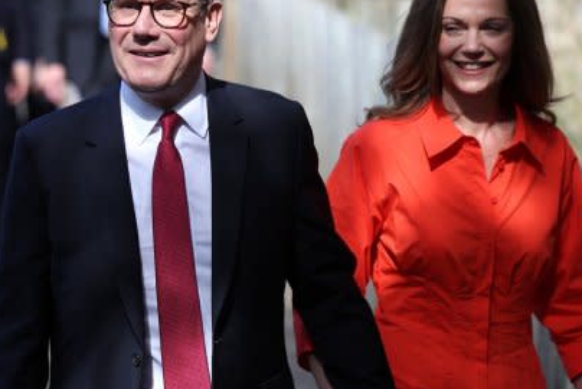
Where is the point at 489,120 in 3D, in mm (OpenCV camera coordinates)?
(426, -160, 10692)

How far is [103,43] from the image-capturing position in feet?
79.2

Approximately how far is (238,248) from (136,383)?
34cm

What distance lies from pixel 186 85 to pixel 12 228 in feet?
1.37

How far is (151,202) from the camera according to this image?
9.09 metres

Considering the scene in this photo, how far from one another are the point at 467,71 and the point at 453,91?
170mm

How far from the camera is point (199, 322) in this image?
9.11 meters

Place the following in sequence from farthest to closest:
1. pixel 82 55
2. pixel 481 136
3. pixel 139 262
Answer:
1. pixel 82 55
2. pixel 481 136
3. pixel 139 262

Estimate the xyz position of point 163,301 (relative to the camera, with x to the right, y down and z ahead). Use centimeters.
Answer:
(-23, 20, 906)

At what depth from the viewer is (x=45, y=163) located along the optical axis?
29.9 ft

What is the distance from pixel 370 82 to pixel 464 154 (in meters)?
11.4

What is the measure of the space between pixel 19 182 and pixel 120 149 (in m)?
0.20

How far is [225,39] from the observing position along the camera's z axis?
3761 cm

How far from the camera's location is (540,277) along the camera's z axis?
10.5 meters

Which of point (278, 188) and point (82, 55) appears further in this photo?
point (82, 55)

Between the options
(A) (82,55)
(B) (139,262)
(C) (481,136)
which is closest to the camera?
(B) (139,262)

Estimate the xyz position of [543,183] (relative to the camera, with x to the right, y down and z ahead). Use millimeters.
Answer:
(535, -23, 10519)

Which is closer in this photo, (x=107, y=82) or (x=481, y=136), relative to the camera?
(x=481, y=136)

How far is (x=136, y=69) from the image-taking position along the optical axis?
29.6ft

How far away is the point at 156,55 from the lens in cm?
901

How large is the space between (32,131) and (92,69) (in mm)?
15045

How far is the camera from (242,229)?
30.0 ft
